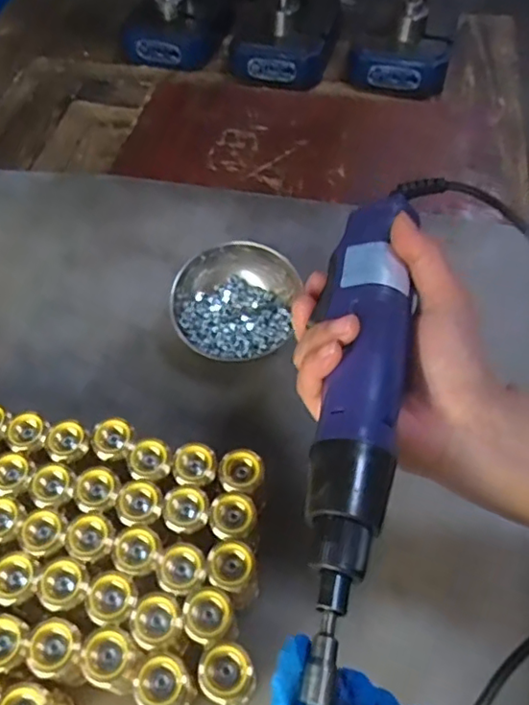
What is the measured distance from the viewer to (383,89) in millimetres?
777

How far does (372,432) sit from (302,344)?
0.066 metres

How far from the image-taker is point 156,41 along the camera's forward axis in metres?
0.784

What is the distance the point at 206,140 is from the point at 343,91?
193mm

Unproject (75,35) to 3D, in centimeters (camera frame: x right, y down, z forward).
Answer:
(-27.8, -46.6, 85.4)

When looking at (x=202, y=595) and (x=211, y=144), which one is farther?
(x=211, y=144)

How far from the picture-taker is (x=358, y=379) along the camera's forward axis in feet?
0.927

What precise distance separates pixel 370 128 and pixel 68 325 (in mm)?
425

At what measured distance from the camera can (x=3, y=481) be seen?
0.402 metres

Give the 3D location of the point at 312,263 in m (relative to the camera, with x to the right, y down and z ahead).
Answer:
(0.046, -0.089, 0.596)

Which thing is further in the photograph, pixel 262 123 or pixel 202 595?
pixel 262 123

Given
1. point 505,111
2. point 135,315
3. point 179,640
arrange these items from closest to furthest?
point 179,640
point 135,315
point 505,111

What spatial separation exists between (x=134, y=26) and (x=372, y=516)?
2.586 feet

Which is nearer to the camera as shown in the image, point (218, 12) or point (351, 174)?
point (351, 174)

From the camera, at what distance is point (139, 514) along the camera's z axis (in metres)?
0.397

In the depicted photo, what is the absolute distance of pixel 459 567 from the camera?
1.409ft

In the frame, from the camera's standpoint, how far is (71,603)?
14.35 inches

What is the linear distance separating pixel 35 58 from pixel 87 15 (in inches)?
4.33

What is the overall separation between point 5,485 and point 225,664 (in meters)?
0.190

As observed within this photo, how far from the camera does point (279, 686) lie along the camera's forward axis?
23.3 centimetres

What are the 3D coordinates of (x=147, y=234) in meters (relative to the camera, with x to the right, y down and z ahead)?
(-0.123, -0.123, 0.612)

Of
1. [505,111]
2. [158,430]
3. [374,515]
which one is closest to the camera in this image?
[374,515]

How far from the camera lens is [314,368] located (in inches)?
11.67
